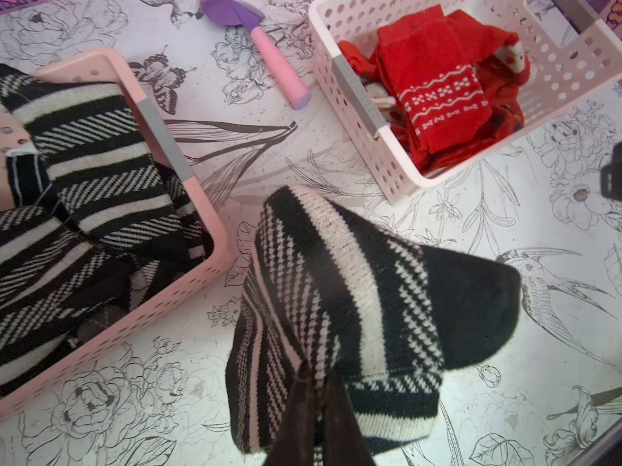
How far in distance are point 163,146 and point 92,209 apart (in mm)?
81

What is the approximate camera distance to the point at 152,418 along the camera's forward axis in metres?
0.24

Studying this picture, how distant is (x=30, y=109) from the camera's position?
0.682 feet

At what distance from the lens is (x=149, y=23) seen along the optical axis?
339 millimetres

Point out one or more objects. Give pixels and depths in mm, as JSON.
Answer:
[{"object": "black-and-white striped sock", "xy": [343, 298], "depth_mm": 84}]

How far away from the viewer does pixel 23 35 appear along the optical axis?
12.78 inches

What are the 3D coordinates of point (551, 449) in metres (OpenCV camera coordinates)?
(0.238, 0.200, 0.253)

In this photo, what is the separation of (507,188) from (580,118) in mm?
163

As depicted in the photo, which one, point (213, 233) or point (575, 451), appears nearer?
point (213, 233)

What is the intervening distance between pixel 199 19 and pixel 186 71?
7.8 cm

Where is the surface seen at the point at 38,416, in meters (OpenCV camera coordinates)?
(-0.237, 0.150, 0.239)

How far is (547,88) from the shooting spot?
0.33 meters

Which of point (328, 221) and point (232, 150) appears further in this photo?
point (232, 150)

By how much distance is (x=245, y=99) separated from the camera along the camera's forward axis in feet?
1.05

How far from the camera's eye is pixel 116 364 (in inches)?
9.87

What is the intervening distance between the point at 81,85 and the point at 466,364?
1.014 ft

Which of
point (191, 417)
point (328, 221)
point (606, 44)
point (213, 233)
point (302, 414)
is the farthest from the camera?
point (606, 44)

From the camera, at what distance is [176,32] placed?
13.30 inches
